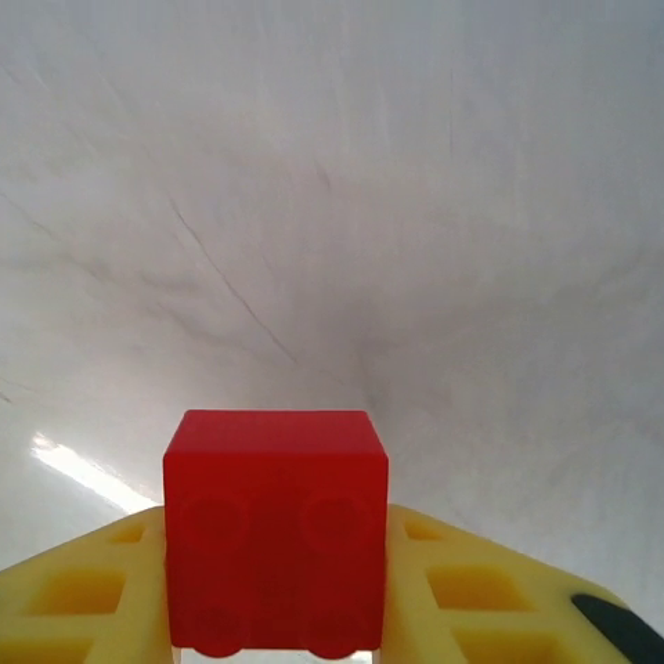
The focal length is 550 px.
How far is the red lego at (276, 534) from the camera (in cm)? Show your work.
Real size ≈ 3.0 cm
Edges: (166, 534), (383, 534)
Apparent size = 383 - 166 = 217 px
Distance = focal length * real size / apparent size = 550 * 3.0 / 217 = 7.6 cm
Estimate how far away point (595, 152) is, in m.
0.15
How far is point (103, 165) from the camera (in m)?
0.16
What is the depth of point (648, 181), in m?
0.14
